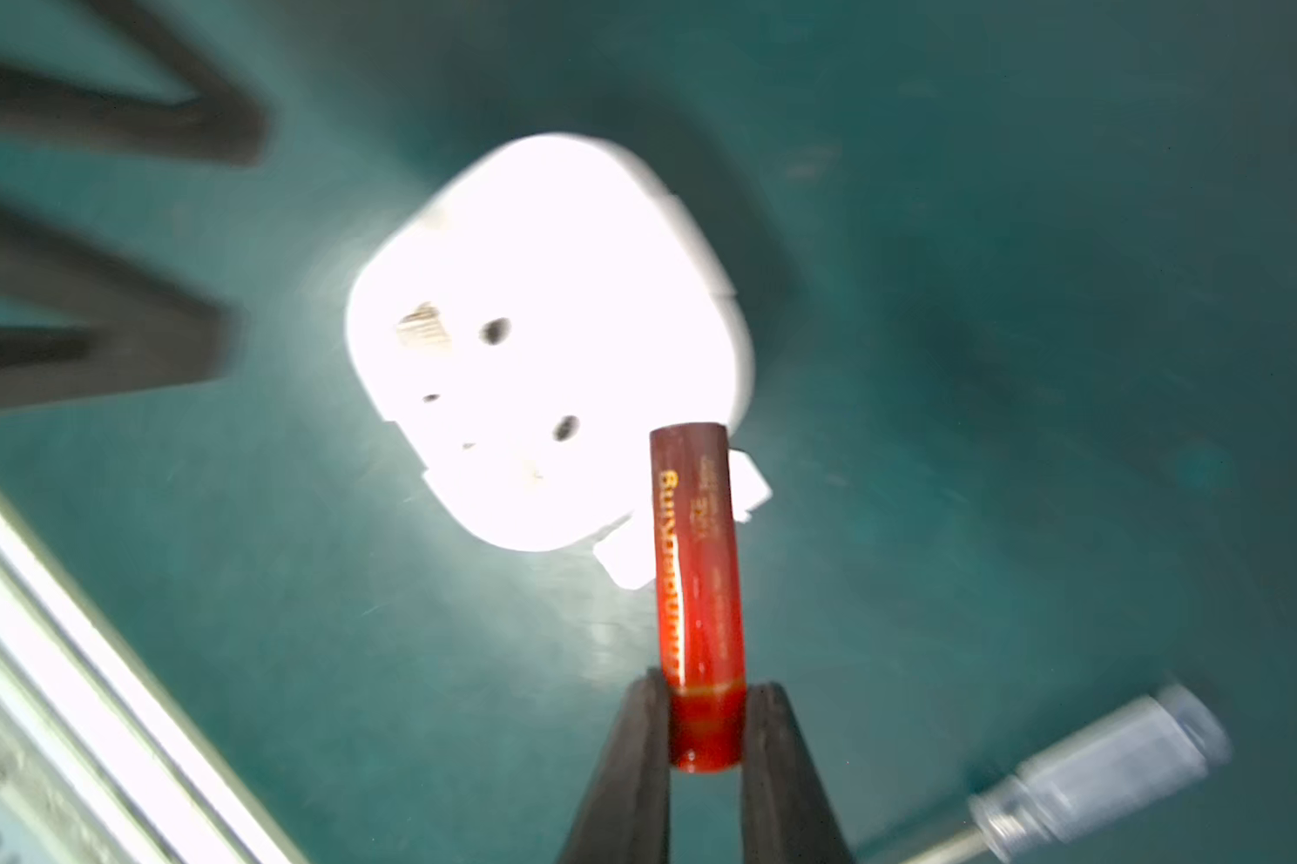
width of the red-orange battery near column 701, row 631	13 mm
